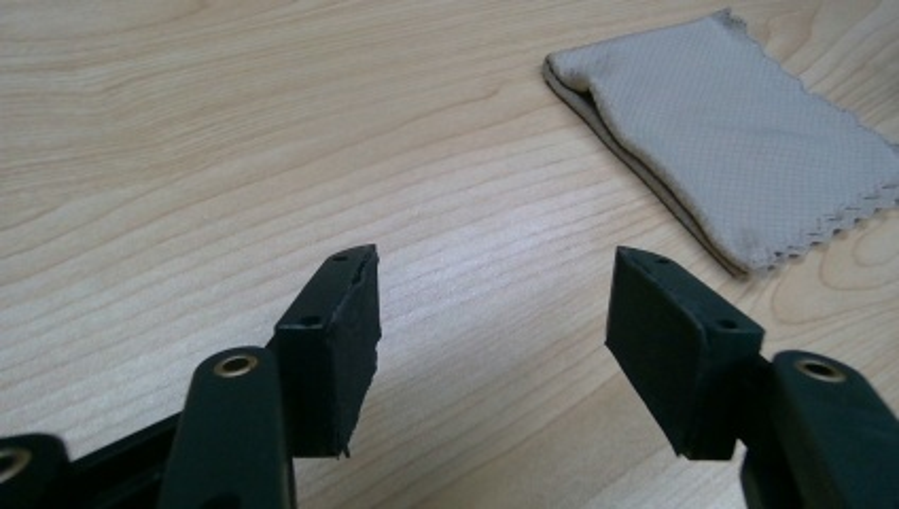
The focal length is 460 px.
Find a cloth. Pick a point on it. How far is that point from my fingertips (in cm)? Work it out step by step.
Where the fingertips would meet: pixel (488, 285), depth ≈ 11.4 cm
Cloth: pixel (762, 164), depth ≈ 19.1 cm
Ahead = object depth − fingertip depth = 19.1 − 11.4 = 7.7 cm
Right of the fingertips ≈ 12.1 cm
Down from the fingertips ≈ -4.5 cm
Total distance = √(ahead² + right² + down²) = √(7.7² + 12.1² + (-4.5)²) = 15.0 cm
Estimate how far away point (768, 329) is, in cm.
14.8
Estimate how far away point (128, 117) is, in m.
0.157
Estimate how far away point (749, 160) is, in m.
0.191
